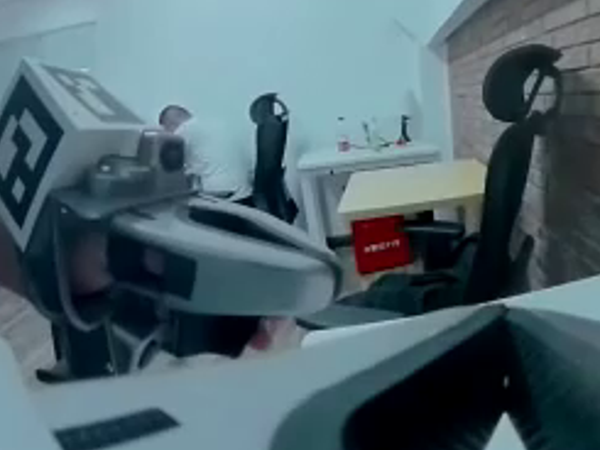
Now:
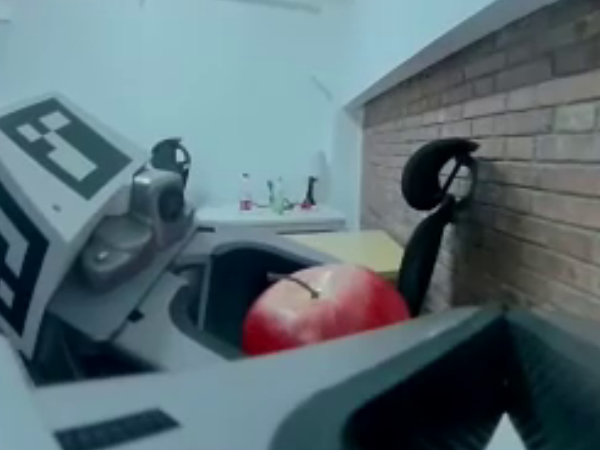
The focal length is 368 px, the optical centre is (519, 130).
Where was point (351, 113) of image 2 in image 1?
[435, 50]
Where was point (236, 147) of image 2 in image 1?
[330, 95]
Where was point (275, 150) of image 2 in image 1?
[367, 93]
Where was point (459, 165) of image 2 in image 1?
[542, 77]
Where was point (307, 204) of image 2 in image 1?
[402, 141]
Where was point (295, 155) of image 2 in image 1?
[385, 96]
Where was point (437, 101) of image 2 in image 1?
[517, 19]
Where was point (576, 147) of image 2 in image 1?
out of view
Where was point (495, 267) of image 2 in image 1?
[587, 180]
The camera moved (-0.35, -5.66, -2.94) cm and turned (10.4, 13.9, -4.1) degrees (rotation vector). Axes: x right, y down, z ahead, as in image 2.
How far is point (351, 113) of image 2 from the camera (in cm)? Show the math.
Match in image 1: (435, 50)
Lens distortion: too large to triangulate
Depth ≈ 221.3 cm
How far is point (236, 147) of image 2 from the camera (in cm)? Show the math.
Match in image 1: (330, 95)
Lens distortion: too large to triangulate
Depth ≈ 183.6 cm
